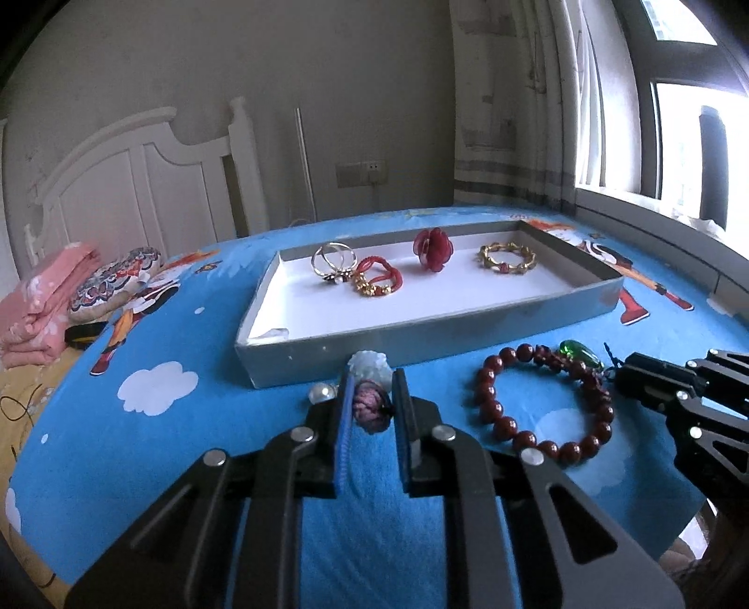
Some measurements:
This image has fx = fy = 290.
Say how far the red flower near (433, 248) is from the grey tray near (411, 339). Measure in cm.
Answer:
13.6 cm
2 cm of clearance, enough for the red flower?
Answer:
no
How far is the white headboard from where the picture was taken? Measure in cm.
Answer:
75.1 cm
